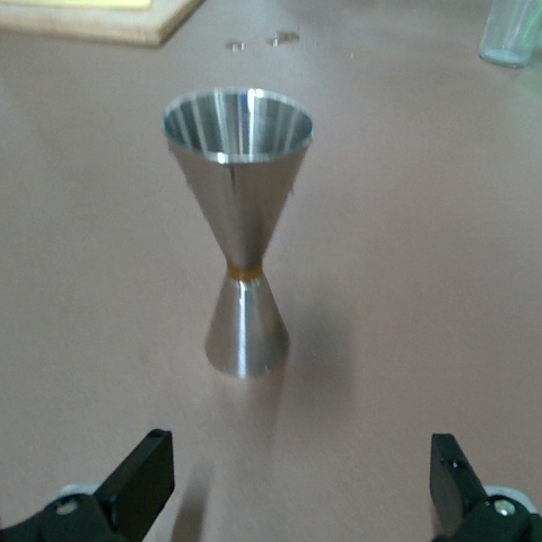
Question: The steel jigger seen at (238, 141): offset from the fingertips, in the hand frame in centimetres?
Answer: 2.3 to the left, 11.0 up and 0.1 forward

